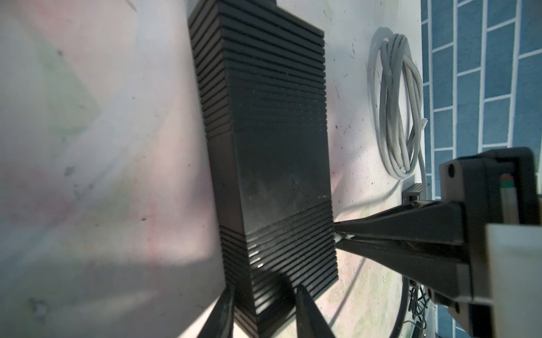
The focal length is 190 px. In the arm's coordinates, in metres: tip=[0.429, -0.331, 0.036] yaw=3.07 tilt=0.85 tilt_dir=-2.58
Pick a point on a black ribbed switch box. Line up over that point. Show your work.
Black ribbed switch box: pixel (258, 49)
Spot straight below the gripper: (262, 293)
Gap right in the image ≈ -0.007 m
Gap up in the image ≈ 0.107 m
Image right, in the arm's axes = (cos(yaw), sin(yaw)) = (cos(3.07), sin(3.07)) = (-0.997, 0.072)
Image up, in the arm's axes = (-sin(yaw), cos(yaw)) = (-0.072, -0.997)
Move = gap right × image right + gap up × image up = -0.007 × (-0.997, 0.072) + 0.107 × (-0.072, -0.997) = (-0.001, -0.107) m
Goal = tip + move = (0.429, -0.331) + (-0.001, -0.107) = (0.428, -0.438) m
Distance to move = √((-0.001)² + (-0.107)²) = 0.107 m
Lined up before the move (within 0.02 m)? 0.107 ≥ 0.02, so no
